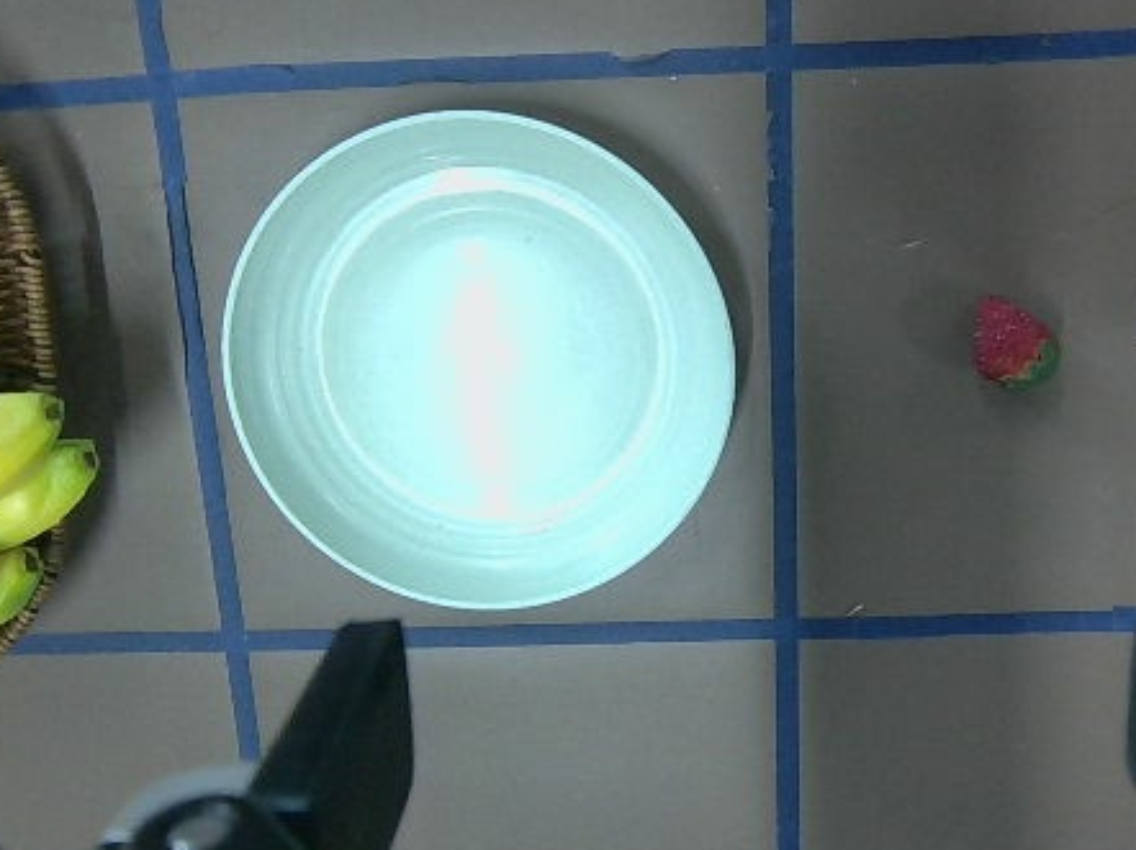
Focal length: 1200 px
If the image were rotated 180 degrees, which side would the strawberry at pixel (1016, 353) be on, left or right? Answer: left
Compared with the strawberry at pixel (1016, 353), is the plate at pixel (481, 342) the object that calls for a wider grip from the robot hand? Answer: yes
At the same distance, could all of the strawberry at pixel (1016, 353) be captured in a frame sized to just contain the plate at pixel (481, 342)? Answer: yes
